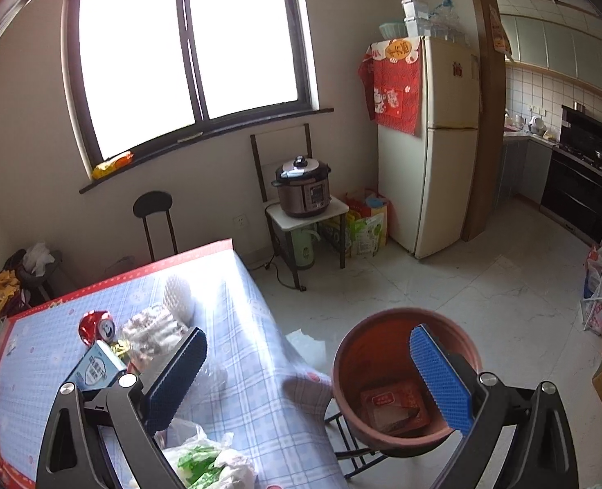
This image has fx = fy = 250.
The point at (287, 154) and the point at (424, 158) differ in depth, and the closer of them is the point at (424, 158).
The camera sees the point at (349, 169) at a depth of 169 centimetres.
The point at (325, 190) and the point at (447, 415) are 124 centimetres apart.
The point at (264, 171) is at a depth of 146 centimetres.
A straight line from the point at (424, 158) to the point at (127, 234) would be 174 centimetres long.
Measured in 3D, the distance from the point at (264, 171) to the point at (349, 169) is 60 centimetres.
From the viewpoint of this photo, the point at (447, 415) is 6 centimetres away.
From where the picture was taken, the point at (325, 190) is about 125 centimetres away.
